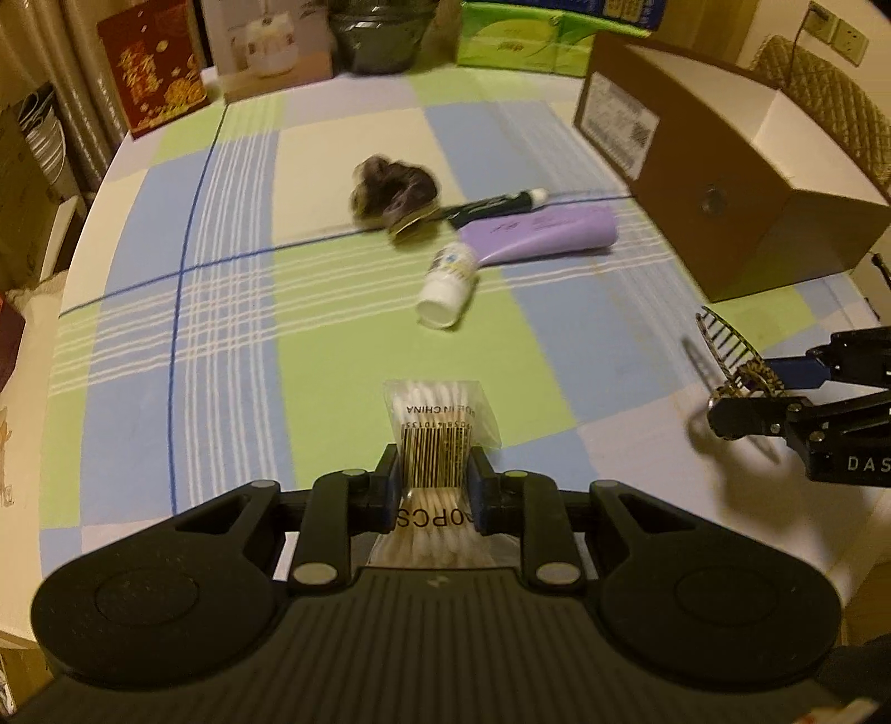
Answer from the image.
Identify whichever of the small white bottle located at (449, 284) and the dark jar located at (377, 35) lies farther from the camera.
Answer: It would be the dark jar.
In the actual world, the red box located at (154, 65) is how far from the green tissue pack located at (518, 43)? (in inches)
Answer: ~17.0 in
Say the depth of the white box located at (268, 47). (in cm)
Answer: The depth is 33.9 cm.
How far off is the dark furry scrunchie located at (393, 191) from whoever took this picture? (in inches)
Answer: Maybe 10.5 in.
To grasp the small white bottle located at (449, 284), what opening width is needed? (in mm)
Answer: 30 mm wide.
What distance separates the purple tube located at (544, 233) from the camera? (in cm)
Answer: Looks like 26.5 cm.
